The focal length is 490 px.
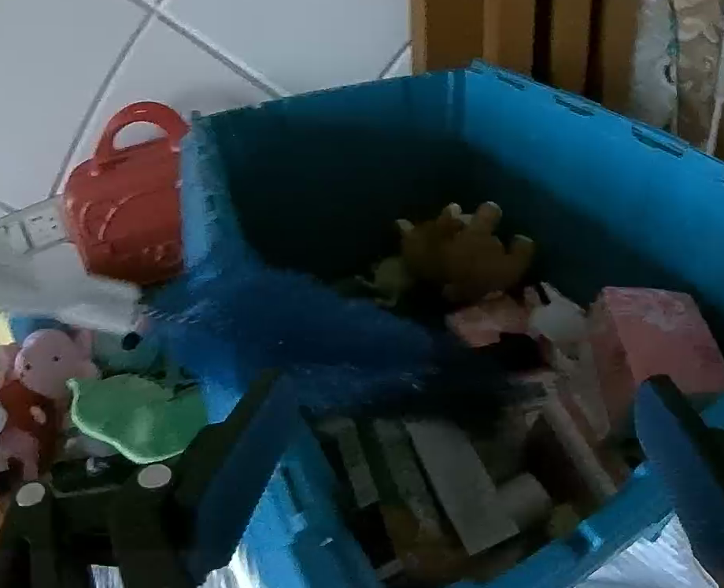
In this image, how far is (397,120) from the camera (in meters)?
0.603

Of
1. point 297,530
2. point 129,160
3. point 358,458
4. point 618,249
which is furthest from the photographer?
point 129,160

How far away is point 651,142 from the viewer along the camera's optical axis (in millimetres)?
371

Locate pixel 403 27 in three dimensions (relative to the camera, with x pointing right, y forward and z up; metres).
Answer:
(0.057, 0.760, 0.466)

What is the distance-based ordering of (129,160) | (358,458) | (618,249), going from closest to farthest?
(358,458) < (618,249) < (129,160)

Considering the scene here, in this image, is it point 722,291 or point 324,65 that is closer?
point 722,291

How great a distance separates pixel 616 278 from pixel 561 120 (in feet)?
0.607

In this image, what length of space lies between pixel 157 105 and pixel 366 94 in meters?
0.314

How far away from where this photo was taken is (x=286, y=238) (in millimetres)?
627

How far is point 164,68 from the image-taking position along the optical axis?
666 mm

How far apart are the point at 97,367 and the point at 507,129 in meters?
0.598

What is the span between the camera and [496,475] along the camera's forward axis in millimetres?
358

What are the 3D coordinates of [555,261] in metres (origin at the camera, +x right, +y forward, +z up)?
(0.234, 0.553, 0.037)

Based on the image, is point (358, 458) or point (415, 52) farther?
point (415, 52)

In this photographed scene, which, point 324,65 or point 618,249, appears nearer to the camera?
point 618,249

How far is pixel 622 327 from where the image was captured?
312 mm

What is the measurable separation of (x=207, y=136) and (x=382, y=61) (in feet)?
1.530

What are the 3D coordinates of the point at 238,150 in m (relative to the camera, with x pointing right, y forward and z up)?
(-0.152, 0.548, 0.165)

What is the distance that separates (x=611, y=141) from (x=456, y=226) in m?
0.219

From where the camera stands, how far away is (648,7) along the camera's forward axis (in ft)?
2.451

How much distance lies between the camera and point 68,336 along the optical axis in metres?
0.550

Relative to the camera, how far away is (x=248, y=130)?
0.541 m

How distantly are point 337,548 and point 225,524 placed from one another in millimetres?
74
